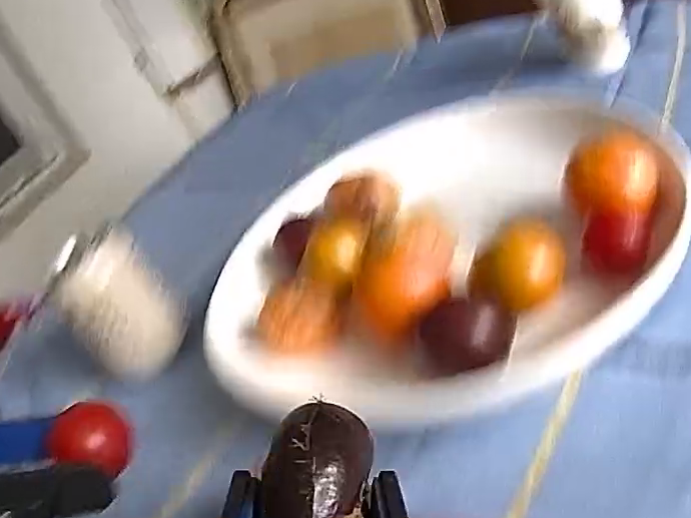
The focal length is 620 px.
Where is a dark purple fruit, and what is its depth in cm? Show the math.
Pixel: (317, 512)
Edge pixels: (254, 514), (365, 514)
Size in the image = 365 - 254 = 111 px
Actual size: about 2.0 cm
Depth = focal length * actual size / size in the image = 620 * 2.0 / 111 = 11.2 cm
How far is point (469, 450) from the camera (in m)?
0.232
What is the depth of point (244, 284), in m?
0.357
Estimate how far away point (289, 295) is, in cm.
30.0
